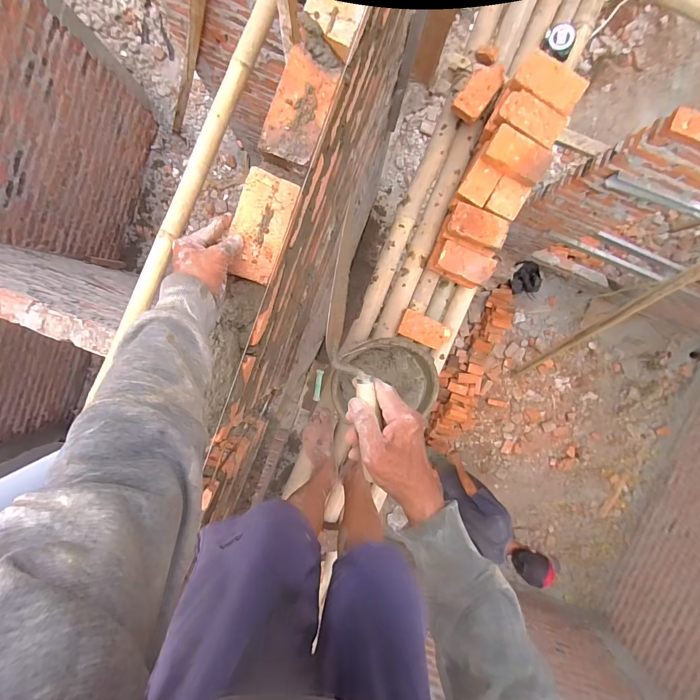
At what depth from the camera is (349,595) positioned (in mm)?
645

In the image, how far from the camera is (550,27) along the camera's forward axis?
1.096 meters

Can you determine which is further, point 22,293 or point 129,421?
point 22,293

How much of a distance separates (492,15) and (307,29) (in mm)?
906

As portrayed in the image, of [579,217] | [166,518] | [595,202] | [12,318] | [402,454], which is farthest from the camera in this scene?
[579,217]

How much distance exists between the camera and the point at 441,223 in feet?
3.674

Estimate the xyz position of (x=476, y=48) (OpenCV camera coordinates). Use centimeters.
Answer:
(37.6, -89.8, 107.1)

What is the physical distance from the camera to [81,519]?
0.205m

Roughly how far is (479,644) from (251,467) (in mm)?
1076

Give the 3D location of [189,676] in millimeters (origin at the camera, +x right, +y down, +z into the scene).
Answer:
(-196, 399, 440)

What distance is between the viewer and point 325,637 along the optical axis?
0.578 meters

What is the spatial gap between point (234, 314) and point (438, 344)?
74.6cm

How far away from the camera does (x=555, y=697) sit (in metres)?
0.295

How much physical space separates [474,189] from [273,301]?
69.9cm

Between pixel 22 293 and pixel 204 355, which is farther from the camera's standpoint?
pixel 22 293

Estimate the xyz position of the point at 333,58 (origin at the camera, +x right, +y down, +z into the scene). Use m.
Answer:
(-0.024, -0.423, 0.522)

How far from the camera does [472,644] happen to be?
1.054ft

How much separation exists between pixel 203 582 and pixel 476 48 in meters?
1.496

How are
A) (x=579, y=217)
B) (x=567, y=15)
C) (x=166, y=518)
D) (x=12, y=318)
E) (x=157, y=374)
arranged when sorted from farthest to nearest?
(x=579, y=217), (x=12, y=318), (x=567, y=15), (x=157, y=374), (x=166, y=518)

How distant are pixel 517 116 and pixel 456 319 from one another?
1.866 feet

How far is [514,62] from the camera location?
1.102 meters

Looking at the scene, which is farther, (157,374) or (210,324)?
(210,324)

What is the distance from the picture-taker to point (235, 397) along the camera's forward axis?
2.007 feet
